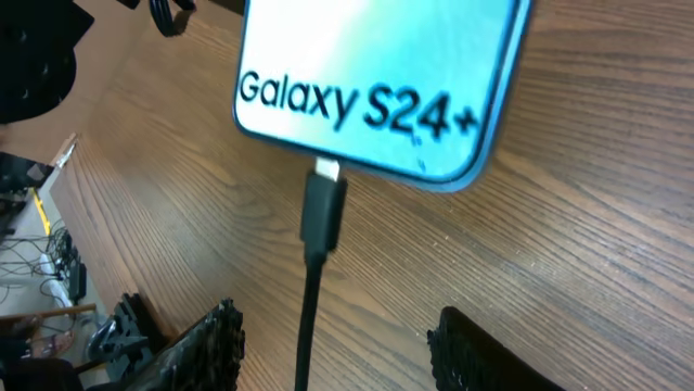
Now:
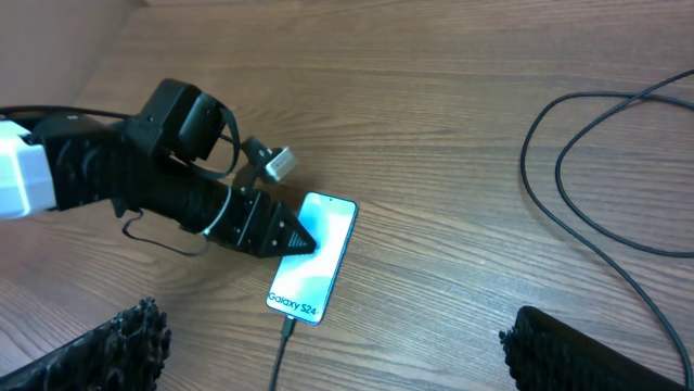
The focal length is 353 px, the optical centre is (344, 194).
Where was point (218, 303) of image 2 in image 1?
[300, 267]
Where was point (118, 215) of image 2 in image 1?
moved
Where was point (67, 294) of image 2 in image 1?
[153, 196]
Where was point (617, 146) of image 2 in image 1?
out of view
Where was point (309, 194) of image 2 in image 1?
hidden
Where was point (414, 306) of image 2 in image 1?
out of view
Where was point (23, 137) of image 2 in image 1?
out of view
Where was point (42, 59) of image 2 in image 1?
out of view
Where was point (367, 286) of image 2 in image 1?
[532, 329]
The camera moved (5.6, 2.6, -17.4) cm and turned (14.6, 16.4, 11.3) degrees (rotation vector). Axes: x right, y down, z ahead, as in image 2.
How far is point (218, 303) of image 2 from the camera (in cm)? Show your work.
Same point in image 1: (300, 267)
Lens distortion: small
Corrected for the turn = (300, 267) rotated by (-14.6, -16.4, -11.3) degrees = (209, 399)
Shift in y = 399 − 303 = 96 px
Pixels from centre = 399 − 194 = 205 px
Depth = (focal length × move down − pixels from centre × move ahead) / shift = (353 × 2.6 − 205 × (-17.4)) / 96 = (917.8 − (-3567)) / 96 = 4484.8 / 96 = 46.7 cm
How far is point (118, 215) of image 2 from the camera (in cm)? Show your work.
Same point in image 1: it moved, so can't triangulate
Estimated depth ≈ 31.9 cm
